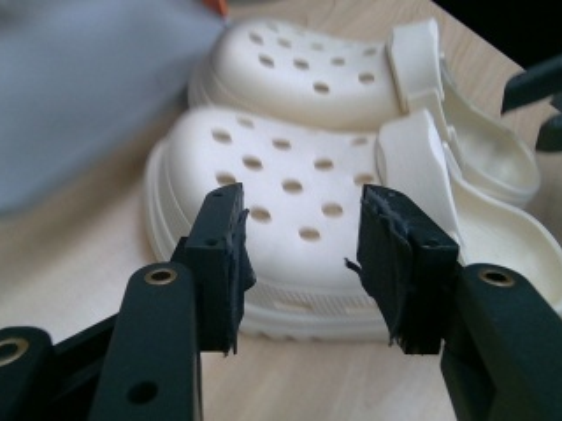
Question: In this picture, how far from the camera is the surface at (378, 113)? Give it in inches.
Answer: 9 in

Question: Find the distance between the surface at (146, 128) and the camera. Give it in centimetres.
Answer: 25 cm

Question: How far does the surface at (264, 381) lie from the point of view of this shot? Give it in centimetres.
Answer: 20 cm

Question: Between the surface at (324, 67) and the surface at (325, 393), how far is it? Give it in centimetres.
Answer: 19 cm

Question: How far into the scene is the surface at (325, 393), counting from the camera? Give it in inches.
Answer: 8 in

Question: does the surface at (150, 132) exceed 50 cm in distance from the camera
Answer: No

